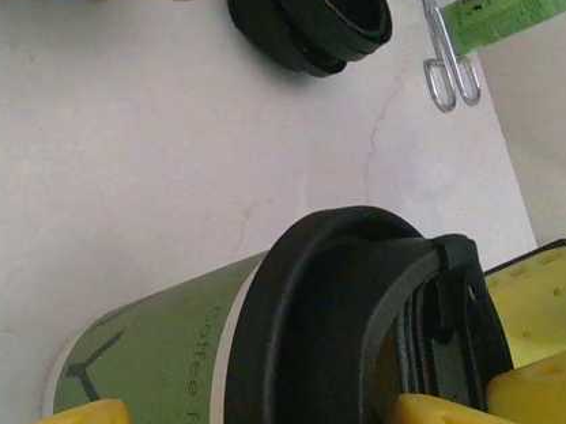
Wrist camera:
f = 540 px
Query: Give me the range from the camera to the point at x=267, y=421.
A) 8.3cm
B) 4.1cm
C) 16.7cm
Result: A
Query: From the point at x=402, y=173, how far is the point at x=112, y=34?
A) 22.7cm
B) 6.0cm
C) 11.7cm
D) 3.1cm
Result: A
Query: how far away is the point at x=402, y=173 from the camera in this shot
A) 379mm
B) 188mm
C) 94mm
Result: A
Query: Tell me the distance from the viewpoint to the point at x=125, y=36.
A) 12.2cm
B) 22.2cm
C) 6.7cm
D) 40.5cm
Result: B
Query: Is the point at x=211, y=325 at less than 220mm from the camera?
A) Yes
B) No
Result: A
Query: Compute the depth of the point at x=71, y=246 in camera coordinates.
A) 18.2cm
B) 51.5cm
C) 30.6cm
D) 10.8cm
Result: A
